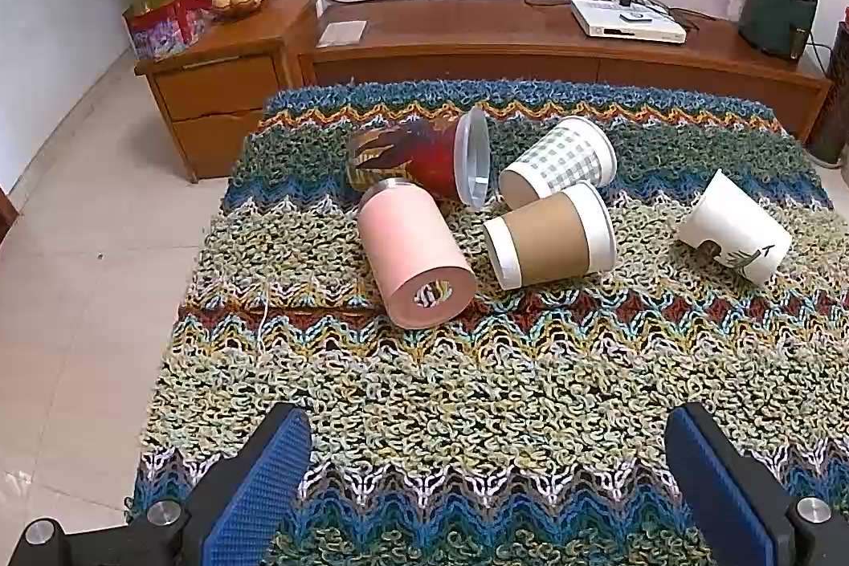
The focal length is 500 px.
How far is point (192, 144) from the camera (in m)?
1.31
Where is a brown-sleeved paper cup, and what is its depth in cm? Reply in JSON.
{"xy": [548, 238], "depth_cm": 34.2}
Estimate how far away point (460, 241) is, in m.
0.41
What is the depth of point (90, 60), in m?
1.77
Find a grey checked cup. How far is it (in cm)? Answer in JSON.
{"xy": [557, 161], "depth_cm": 39.0}
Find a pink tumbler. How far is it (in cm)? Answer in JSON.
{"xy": [414, 250], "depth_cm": 32.3}
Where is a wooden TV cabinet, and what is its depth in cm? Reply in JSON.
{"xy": [561, 49], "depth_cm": 127.9}
